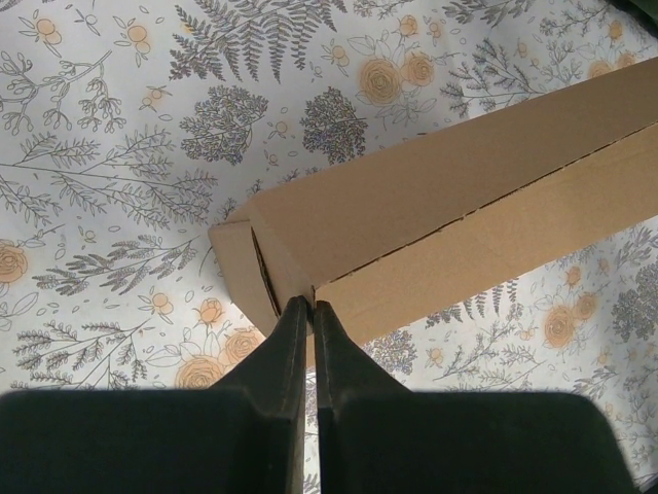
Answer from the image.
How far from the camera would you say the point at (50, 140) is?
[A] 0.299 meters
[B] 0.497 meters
[A]
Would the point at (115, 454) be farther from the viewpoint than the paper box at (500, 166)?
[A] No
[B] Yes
[A]
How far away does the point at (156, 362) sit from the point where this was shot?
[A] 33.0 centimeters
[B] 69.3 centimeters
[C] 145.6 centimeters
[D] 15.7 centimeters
[A]
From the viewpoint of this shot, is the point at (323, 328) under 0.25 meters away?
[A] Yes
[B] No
[A]
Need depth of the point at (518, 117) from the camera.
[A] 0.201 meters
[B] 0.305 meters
[A]
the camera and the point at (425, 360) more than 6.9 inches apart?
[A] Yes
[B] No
[A]
